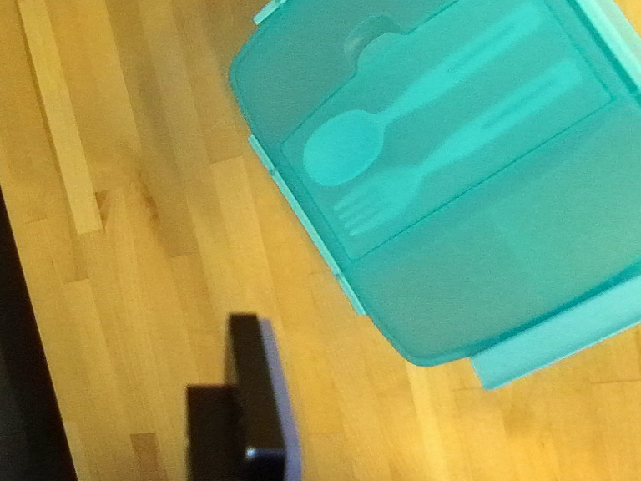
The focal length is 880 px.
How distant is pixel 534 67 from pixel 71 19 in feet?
1.27

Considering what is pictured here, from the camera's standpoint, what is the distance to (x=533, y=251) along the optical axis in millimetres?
449

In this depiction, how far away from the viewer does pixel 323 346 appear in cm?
63.9

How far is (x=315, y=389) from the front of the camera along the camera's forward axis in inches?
25.51

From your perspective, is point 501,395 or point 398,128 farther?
point 501,395

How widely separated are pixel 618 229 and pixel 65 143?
0.44m

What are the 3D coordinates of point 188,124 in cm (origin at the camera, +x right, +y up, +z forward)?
(-9.9, 8.6, 64.9)

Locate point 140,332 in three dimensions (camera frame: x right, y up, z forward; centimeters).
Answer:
(-14.7, -7.5, 70.2)

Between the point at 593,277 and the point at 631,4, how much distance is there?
17.7 centimetres

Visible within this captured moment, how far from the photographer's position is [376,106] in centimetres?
47.4

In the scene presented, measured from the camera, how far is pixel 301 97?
19.47 inches

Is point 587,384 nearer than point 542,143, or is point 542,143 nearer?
point 542,143

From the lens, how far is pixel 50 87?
27.28 inches

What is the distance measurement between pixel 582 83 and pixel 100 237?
0.41 m

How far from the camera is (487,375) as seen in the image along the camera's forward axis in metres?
0.47

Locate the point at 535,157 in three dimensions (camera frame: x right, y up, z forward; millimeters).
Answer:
(98, 39, 441)

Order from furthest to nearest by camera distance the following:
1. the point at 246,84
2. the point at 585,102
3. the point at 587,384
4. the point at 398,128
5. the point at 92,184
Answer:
1. the point at 92,184
2. the point at 587,384
3. the point at 246,84
4. the point at 398,128
5. the point at 585,102

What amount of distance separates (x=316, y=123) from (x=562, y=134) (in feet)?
0.42

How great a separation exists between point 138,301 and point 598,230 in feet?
1.25

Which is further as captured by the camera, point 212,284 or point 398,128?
point 212,284

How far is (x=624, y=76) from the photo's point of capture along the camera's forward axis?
0.42 m

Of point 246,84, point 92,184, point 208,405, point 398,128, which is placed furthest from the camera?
point 92,184

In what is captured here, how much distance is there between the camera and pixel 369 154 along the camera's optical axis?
0.48 metres
